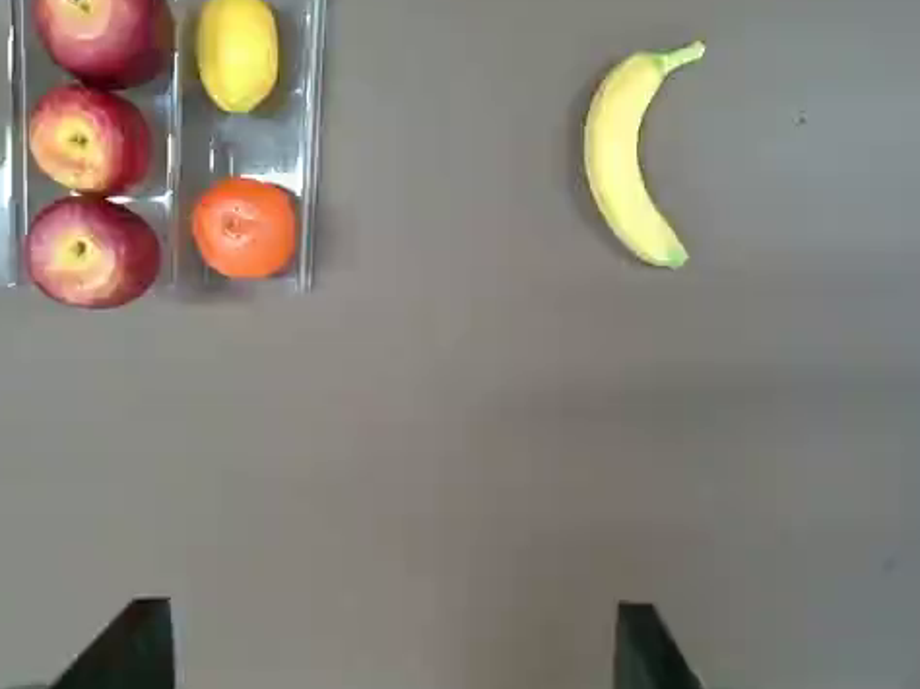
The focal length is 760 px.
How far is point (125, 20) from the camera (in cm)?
45.1
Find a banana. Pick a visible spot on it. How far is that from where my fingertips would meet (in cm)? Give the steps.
Where the fingertips would meet: at (398, 614), depth ~ 15.6 cm
Banana: at (627, 154), depth ~ 57.7 cm
Forward = object depth - fingertip depth = 57.7 - 15.6 = 42.1 cm
Right of the fingertips ~ 15.4 cm
Down from the fingertips ~ -21.6 cm
Straight-line distance = sqrt(forward**2 + right**2 + down**2) = sqrt(42.1**2 + 15.4**2 + (-21.6)**2) = 49.8 cm
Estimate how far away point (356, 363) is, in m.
0.640
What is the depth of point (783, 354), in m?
0.634
